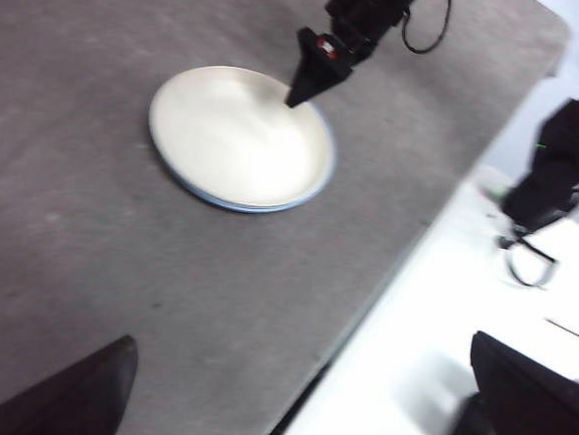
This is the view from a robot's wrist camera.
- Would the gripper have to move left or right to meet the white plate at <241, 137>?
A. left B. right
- A
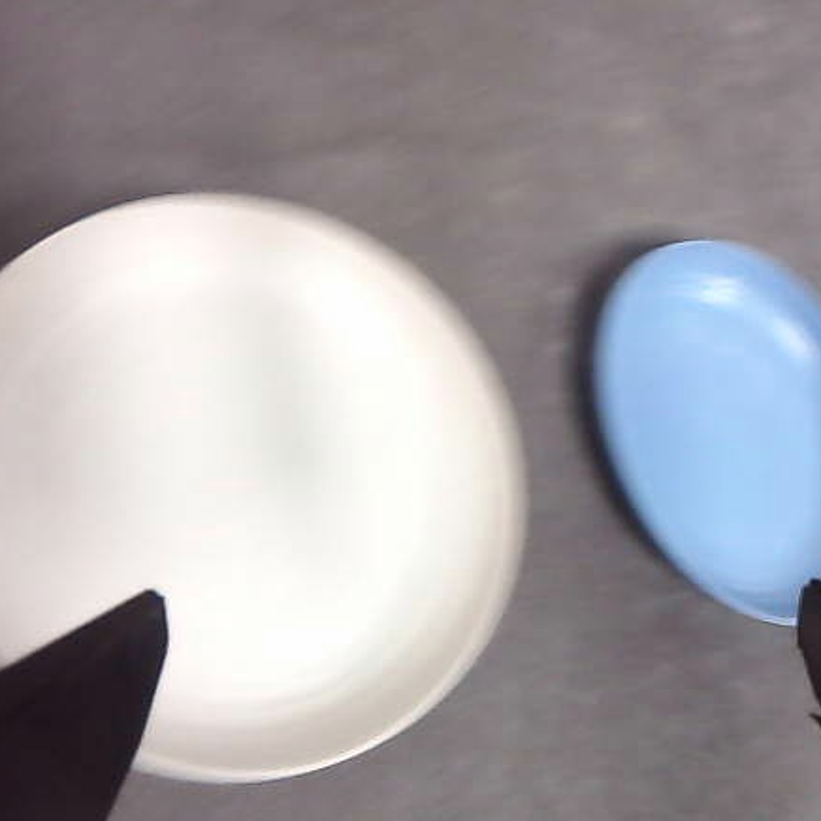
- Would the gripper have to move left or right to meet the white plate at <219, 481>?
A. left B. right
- A
